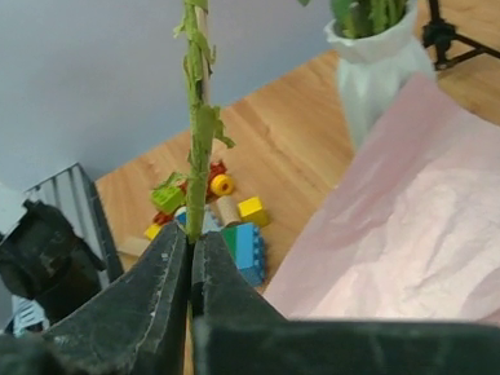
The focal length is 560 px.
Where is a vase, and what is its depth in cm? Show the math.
Position in the image: (386, 57)
Opposite edges: (337, 87), (431, 61)
Apparent span = sqrt((431 - 337)^2 + (87 - 61)^2) = 98 px
Real span ≈ 7.5 cm
Depth = focal length * real span / apparent span = 560 * 7.5 / 98 = 42.9 cm
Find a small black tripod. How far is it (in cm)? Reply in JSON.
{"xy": [439, 31], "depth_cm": 68.8}
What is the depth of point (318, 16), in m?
0.915
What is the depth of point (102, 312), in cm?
8.7
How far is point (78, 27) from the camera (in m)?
0.809
